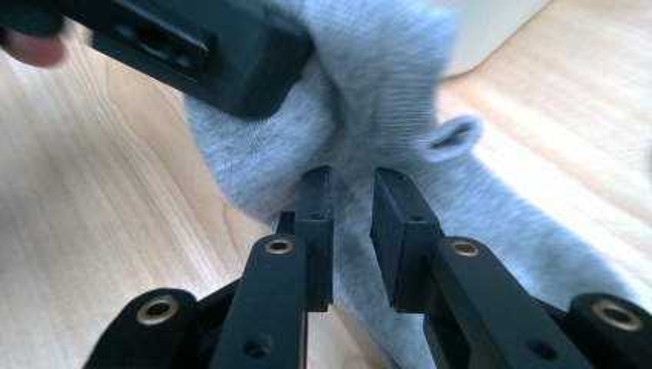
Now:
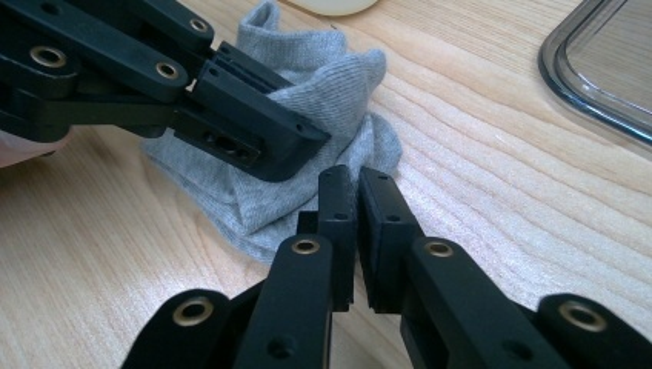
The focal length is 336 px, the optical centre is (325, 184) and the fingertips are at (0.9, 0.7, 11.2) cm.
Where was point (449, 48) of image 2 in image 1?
[558, 129]
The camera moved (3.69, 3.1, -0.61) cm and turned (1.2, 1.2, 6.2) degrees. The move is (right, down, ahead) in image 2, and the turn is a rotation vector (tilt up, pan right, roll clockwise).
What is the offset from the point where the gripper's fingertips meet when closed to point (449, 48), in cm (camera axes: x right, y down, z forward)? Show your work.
In image 1: (558, 129)
Lens distortion: small
Without the rotation = (558, 129) rotated by (-1.2, -1.2, -6.2) degrees = (540, 113)
Disparity in x = 540 − 449 = 91 px
Pixels from centre = 540 − 325 = 215 px
Depth = (focal length × move right − pixels from centre × move ahead) ÷ disparity = (336 × 3.69 − 215 × (-0.61)) ÷ 91 = (1239.84 − (-131.15)) ÷ 91 = 1370.99 ÷ 91 = 15.1 cm
Right of the camera = (x − centre x) × depth ÷ focal length = (449 − 325) × 15.1 ÷ 336 = 5.6 cm
Down from the camera = (y − centre y) × depth ÷ focal length = (48 − 184) × 15.1 ÷ 336 = -6.1 cm
From the fingertips = (right, down, depth) − fingertips = (5.6, -6.1, 15.1) − (0.9, 0.7, 11.2) = (4.7, -6.8, 3.9) cm
Between the fingers? no
